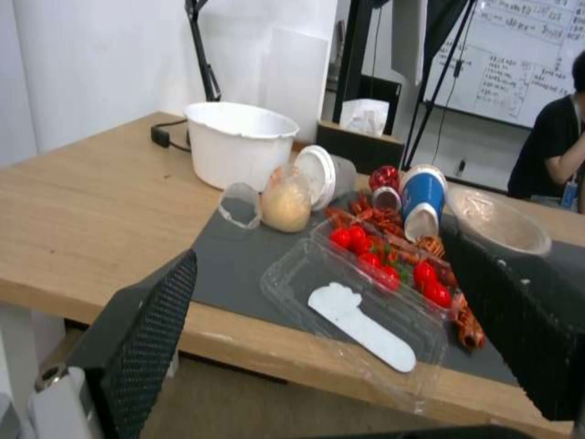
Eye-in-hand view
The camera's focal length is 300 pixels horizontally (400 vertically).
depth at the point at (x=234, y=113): 65.5cm
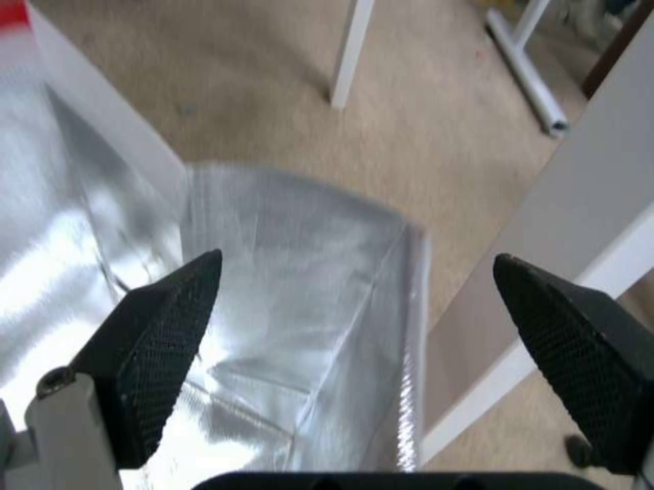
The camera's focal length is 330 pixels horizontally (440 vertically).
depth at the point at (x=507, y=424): 40.7cm
